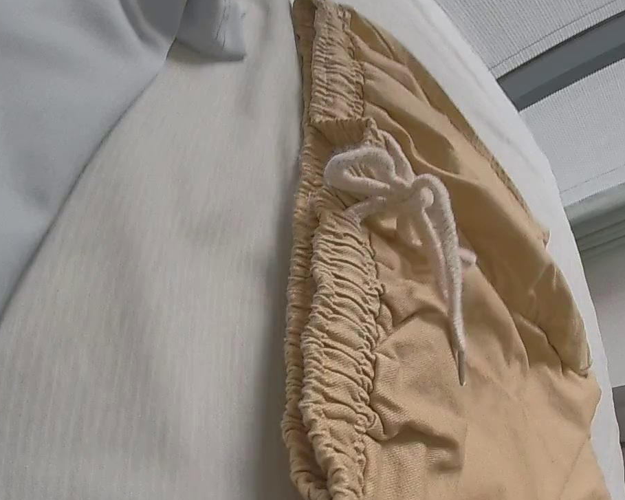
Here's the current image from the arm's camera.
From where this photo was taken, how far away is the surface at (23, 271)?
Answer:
I'd estimate 7.5 cm.
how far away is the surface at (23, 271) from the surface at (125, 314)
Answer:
Just about 2.9 cm.
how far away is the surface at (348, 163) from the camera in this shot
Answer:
Looks like 13.2 cm.
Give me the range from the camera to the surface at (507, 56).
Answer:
Roughly 119.9 cm from the viewpoint.
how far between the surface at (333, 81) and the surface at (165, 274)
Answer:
roughly 12.4 cm
